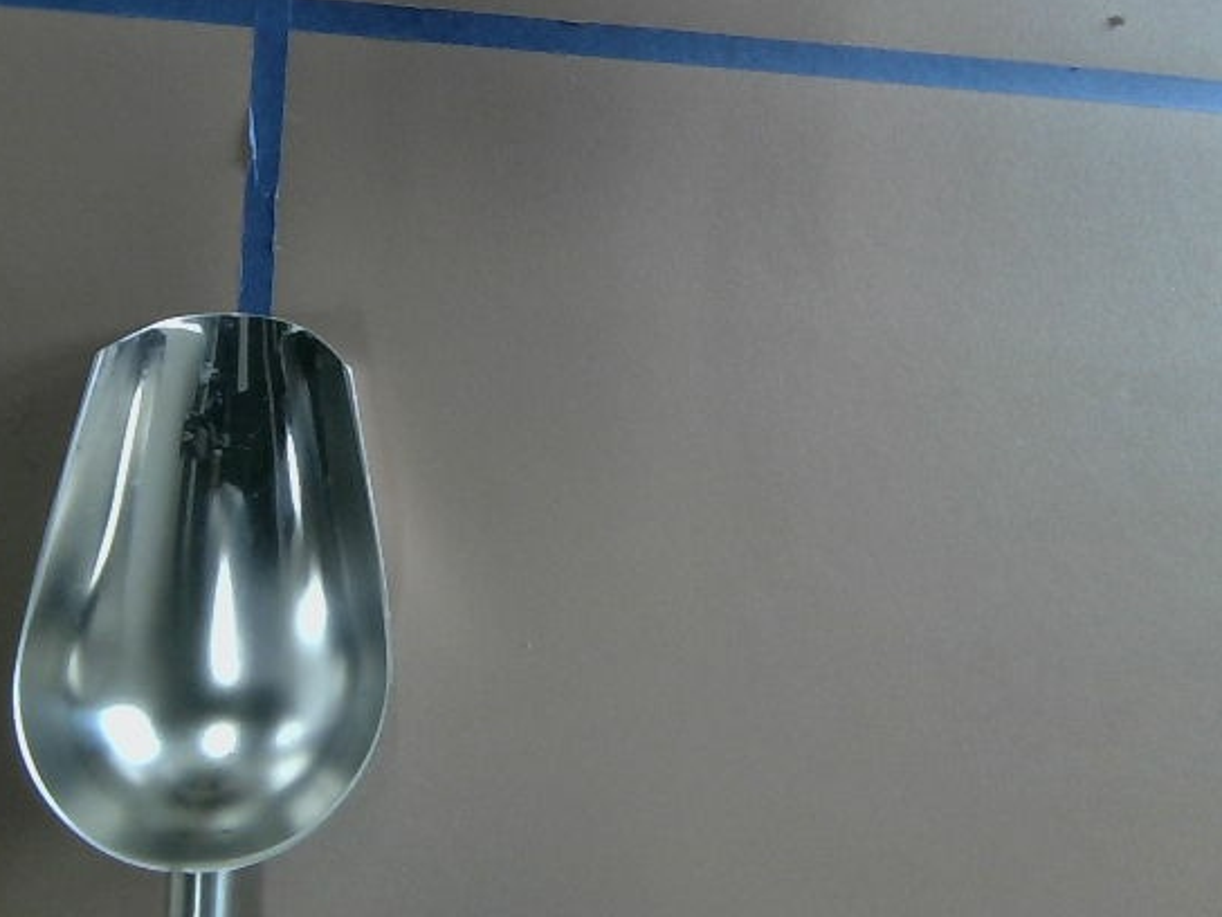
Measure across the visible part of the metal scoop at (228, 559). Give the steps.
True span ≈ 14.8 cm
Edges: (157, 869), (283, 321)
Span in the image = √((283 − 157)² + (869 − 321)²) = 562 px
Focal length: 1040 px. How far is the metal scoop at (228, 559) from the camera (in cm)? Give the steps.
Distance from the camera = focal length × true span ÷ span in the image = 1040 × 14.8 ÷ 562 = 27.4 cm
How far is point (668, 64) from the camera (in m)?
0.314
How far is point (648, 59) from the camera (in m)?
0.313
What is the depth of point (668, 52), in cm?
31.4
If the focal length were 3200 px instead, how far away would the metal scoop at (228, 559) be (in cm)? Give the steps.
Distance from the camera = focal length × true span ÷ span in the image = 3200 × 14.8 ÷ 562 = 84.3 cm
